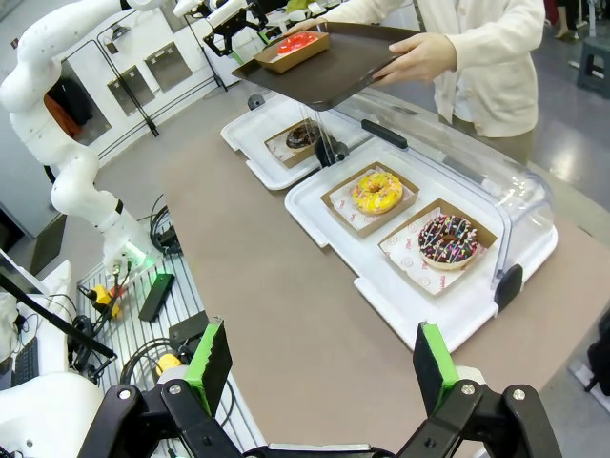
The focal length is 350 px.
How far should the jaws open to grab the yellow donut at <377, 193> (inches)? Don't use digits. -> Four inches
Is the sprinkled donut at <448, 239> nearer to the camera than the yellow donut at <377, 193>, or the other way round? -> The sprinkled donut
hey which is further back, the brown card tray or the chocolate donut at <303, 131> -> The chocolate donut
